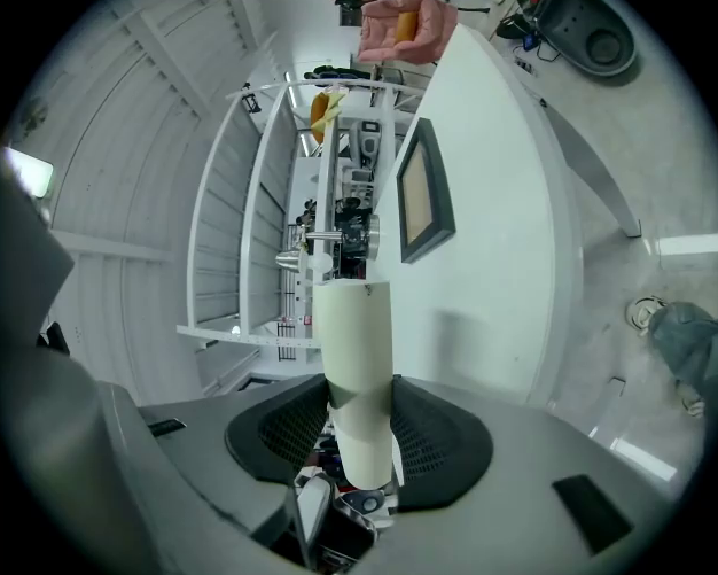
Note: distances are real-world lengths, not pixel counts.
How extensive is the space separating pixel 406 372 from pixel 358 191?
13.580 ft

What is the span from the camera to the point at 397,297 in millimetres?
296

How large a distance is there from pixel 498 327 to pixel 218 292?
4.853ft

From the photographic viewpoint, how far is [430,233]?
0.15 m

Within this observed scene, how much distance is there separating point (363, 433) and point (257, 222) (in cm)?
112.7

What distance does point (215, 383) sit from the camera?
3543 millimetres

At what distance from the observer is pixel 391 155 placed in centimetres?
85.3

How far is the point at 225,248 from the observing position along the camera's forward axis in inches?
44.42

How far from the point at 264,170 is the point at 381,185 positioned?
2.475 feet

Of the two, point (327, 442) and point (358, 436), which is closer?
point (358, 436)

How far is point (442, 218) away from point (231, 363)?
634.5cm

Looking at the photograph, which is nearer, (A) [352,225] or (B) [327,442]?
(A) [352,225]

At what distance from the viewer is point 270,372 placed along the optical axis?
5.00 m

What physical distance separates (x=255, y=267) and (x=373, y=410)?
1047mm

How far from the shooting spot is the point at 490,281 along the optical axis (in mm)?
94

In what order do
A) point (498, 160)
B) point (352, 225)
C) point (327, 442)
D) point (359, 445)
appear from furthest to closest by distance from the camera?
point (327, 442), point (352, 225), point (359, 445), point (498, 160)

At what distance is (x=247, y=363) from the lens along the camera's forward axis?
5.07 metres

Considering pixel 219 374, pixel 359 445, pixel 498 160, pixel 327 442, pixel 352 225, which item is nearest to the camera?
pixel 498 160

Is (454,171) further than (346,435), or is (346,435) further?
(454,171)

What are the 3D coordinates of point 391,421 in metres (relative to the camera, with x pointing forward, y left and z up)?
(0.095, -0.021, -0.088)

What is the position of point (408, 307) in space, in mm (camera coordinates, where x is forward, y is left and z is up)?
(242, -72, -28)

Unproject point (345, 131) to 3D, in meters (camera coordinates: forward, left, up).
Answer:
(1.372, 0.138, 1.552)

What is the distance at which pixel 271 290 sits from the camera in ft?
3.89
